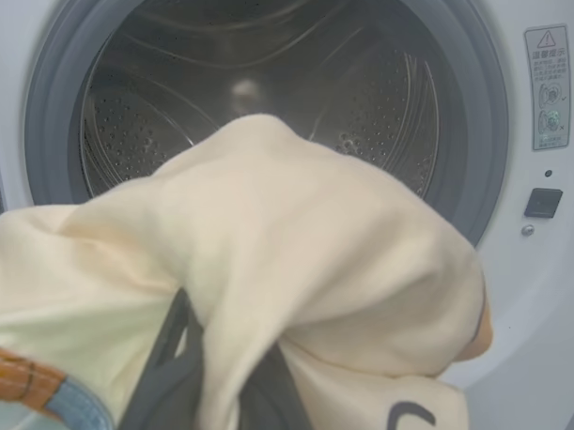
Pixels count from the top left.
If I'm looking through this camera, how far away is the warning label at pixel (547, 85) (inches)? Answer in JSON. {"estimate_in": 12.3}
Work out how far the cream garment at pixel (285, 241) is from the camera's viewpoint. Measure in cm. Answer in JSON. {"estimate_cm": 8.4}
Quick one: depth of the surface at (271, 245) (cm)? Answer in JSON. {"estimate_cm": 8.3}
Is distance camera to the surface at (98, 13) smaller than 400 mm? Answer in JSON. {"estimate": true}
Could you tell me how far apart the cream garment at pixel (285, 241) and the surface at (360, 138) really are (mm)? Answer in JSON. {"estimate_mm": 611}
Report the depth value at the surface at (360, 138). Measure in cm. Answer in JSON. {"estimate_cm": 67.5}
